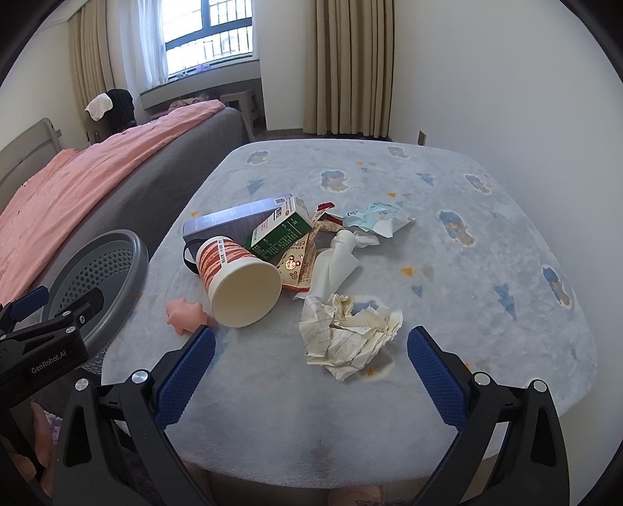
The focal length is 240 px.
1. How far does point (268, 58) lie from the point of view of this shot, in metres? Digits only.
1.41
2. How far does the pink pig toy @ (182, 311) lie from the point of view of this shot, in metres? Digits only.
0.21
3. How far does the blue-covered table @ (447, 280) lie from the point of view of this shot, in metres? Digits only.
0.26
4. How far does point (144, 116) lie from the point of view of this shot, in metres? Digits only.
1.79
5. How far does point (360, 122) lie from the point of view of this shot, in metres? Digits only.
1.71
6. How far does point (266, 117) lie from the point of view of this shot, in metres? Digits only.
1.83
